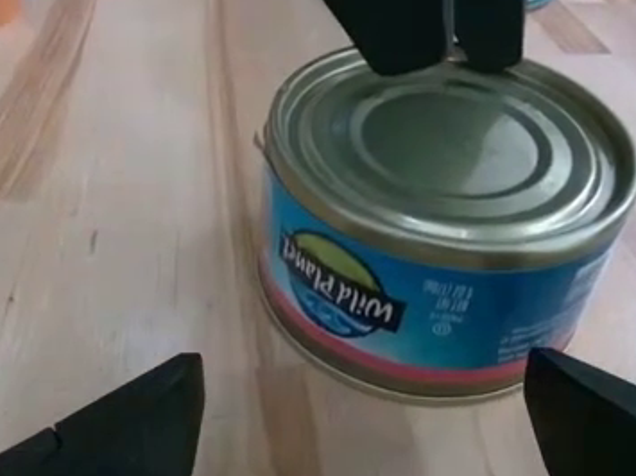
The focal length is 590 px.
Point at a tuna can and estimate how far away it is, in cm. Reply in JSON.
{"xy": [455, 179], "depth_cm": 11.2}
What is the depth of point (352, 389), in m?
0.130
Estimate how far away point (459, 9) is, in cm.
14.1
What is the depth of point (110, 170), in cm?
17.7
